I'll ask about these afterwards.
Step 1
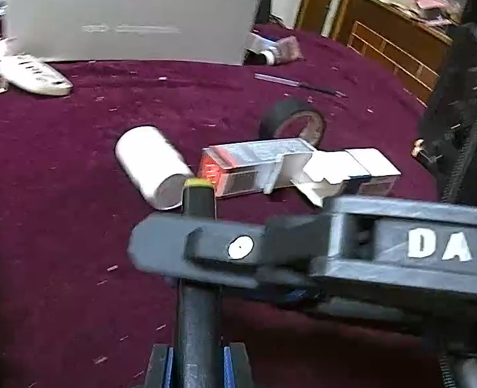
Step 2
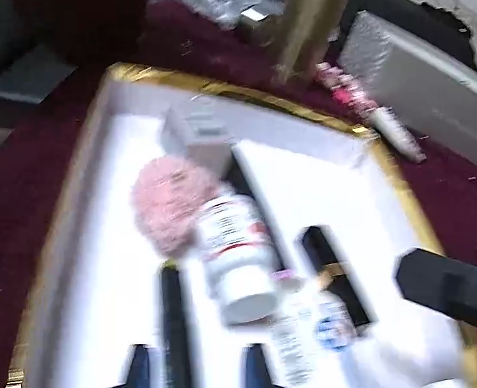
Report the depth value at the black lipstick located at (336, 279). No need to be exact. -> 9 inches.
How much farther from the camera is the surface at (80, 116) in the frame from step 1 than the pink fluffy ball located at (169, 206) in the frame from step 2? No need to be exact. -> 5 inches.
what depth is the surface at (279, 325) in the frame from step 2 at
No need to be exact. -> 8 inches.
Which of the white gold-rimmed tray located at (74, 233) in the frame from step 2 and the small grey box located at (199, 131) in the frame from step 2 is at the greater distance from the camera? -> The small grey box.
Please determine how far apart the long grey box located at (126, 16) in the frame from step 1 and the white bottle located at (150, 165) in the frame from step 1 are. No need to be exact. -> 10 inches.
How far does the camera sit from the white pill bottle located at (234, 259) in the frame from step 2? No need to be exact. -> 8 inches.
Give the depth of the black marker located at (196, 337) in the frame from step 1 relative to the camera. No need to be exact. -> 4 inches.
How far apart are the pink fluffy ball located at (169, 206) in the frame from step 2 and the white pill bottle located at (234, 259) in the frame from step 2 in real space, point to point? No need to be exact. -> 2 inches.
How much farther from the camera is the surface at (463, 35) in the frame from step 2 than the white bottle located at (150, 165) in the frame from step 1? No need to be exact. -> 47 inches.
